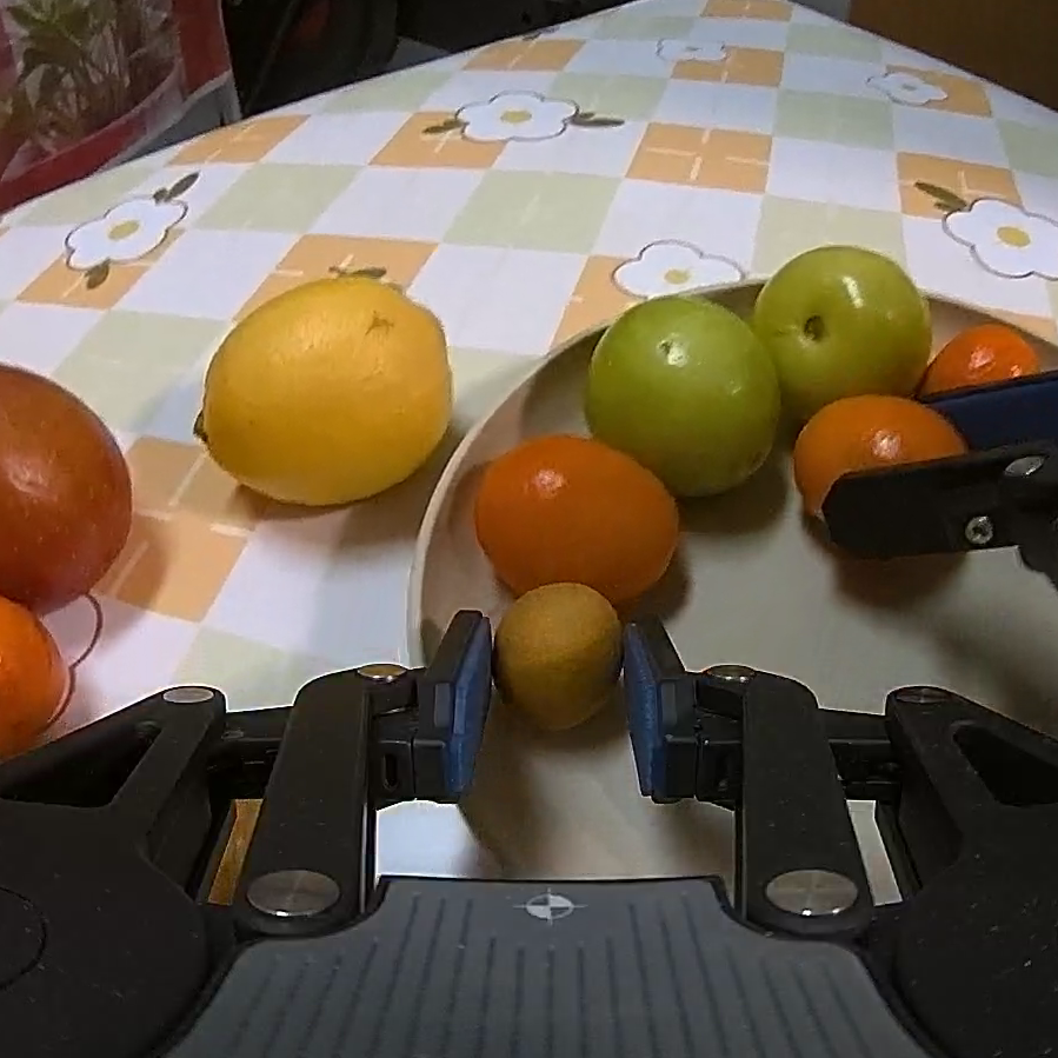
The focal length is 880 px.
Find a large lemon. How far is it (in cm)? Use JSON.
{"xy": [331, 387], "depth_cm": 19.3}
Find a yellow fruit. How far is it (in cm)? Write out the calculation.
Pixel: (559, 637)
Edges: (557, 584), (557, 730)
Apparent span = 730 - 584 = 146 px
True span ~ 2.7 cm
Depth = focal length * true span / apparent span = 880 * 2.7 / 146 = 16.3 cm
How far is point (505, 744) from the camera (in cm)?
15.9
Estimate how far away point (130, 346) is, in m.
0.282
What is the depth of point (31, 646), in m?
0.166
